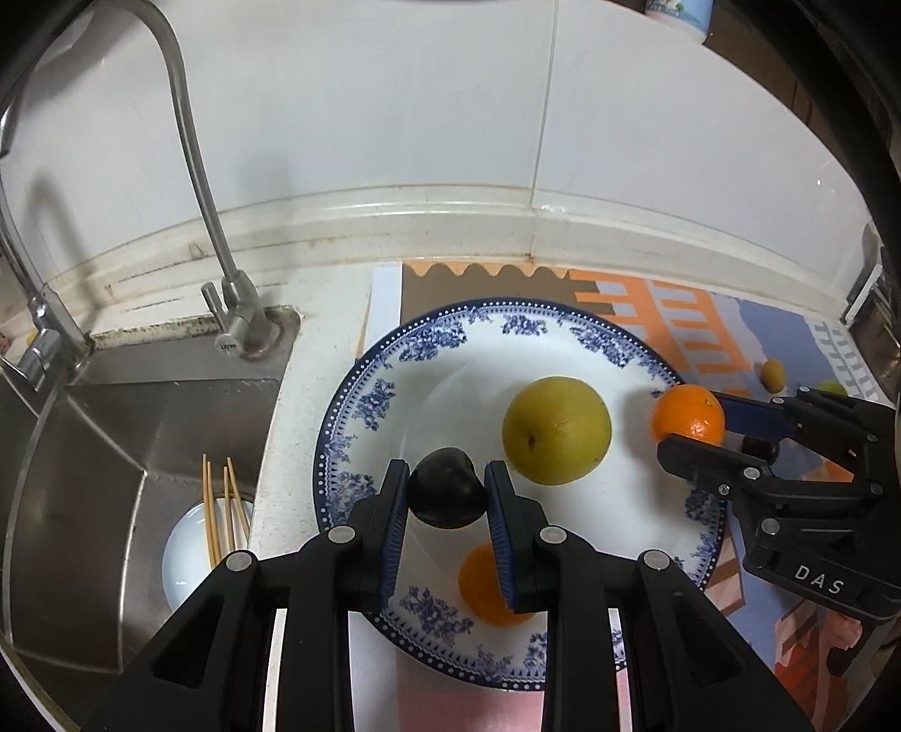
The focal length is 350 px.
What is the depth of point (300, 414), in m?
0.181
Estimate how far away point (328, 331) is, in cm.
22.2
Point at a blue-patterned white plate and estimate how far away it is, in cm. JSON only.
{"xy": [428, 349], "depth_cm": 19.7}
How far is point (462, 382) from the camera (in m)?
0.190
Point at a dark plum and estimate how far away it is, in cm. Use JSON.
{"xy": [447, 495], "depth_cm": 10.6}
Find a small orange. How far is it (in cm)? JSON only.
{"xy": [478, 588], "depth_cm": 10.6}
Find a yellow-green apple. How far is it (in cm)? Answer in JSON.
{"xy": [557, 431], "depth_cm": 12.8}
